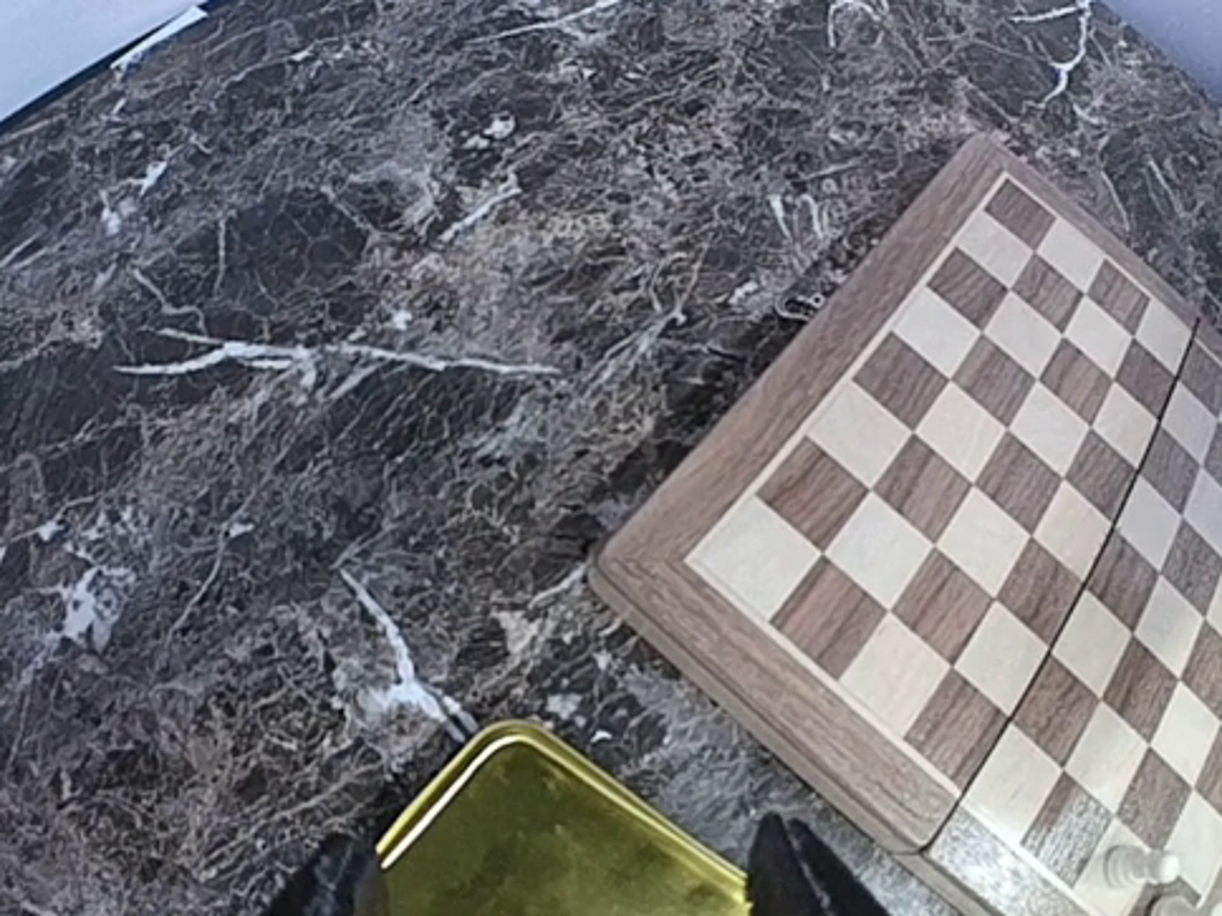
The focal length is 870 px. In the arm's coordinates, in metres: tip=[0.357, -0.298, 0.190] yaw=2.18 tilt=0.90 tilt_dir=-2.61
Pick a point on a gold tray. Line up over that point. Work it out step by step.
Gold tray: at (546, 892)
Going straight down, the gripper lands at: (512, 843)
Gap right in the image ≈ 0.010 m
Gap up in the image ≈ -0.015 m
Image right, in the arm's axes = (cos(yaw), sin(yaw)) = (cos(2.18), sin(2.18)) = (-0.572, 0.820)
Image up, in the arm's axes = (-sin(yaw), cos(yaw)) = (-0.820, -0.572)
Move = gap right × image right + gap up × image up = 0.010 × (-0.572, 0.820) + (-0.015) × (-0.820, -0.572) = (0.007, 0.017) m
New position = tip + move = (0.357, -0.298) + (0.007, 0.017) = (0.364, -0.281) m
Distance to move = √(0.007² + 0.017²) = 0.018 m
Lined up before moving (within 0.02 m)? 0.018 < 0.02, so yes
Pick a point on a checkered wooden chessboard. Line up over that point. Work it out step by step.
Checkered wooden chessboard: at (988, 558)
Going straight down, the gripper lands at: (512, 843)
Gap right in the image ≈ 0.163 m
Gap up in the image ≈ 0.084 m
Image right, in the arm's axes = (cos(yaw), sin(yaw)) = (cos(2.18), sin(2.18)) = (-0.572, 0.820)
Image up, in the arm's axes = (-sin(yaw), cos(yaw)) = (-0.820, -0.572)
Move = gap right × image right + gap up × image up = 0.163 × (-0.572, 0.820) + 0.084 × (-0.820, -0.572) = (-0.162, 0.086) m
New position = tip + move = (0.357, -0.298) + (-0.162, 0.086) = (0.195, -0.212) m
Distance to move = √((-0.162)² + 0.086²) = 0.183 m
Lined up before moving (within 0.02 m)? 0.183 ≥ 0.02, so no
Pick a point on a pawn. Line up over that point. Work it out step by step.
Pawn: at (1129, 866)
Going straight down, the gripper lands at: (512, 843)
Gap right in the image ≈ 0.203 m
Gap up in the image ≈ -0.032 m
Image right, in the arm's axes = (cos(yaw), sin(yaw)) = (cos(2.18), sin(2.18)) = (-0.572, 0.820)
Image up, in the arm's axes = (-sin(yaw), cos(yaw)) = (-0.820, -0.572)
Move = gap right × image right + gap up × image up = 0.203 × (-0.572, 0.820) + (-0.032) × (-0.820, -0.572) = (-0.090, 0.185) m
New position = tip + move = (0.357, -0.298) + (-0.090, 0.185) = (0.267, -0.113) m
Distance to move = √((-0.090)² + 0.185²) = 0.206 m
Lined up before moving (within 0.02 m)? 0.206 ≥ 0.02, so no
